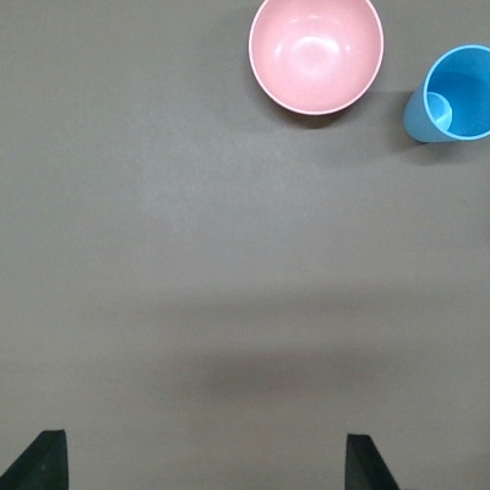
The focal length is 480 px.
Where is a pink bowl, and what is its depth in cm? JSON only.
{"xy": [316, 33], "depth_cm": 50.8}
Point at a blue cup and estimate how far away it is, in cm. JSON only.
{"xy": [463, 101], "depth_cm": 50.2}
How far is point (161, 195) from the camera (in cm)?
54.9
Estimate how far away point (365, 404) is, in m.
0.570
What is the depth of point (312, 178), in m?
0.542
